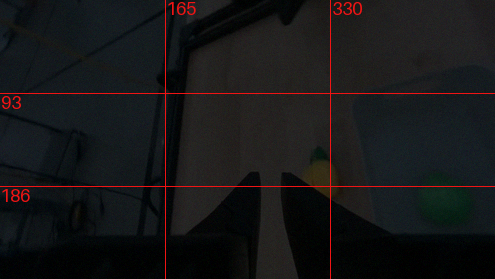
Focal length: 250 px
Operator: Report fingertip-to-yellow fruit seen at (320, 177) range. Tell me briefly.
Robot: Estimated at 239mm.
